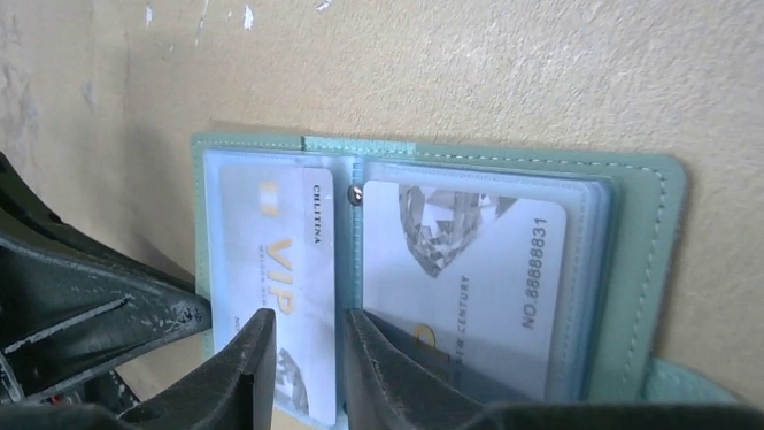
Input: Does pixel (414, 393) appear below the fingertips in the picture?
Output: yes
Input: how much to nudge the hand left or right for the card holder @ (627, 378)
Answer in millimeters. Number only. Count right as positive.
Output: +69
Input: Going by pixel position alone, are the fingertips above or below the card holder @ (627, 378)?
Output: above
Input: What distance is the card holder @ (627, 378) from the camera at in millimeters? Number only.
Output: 107
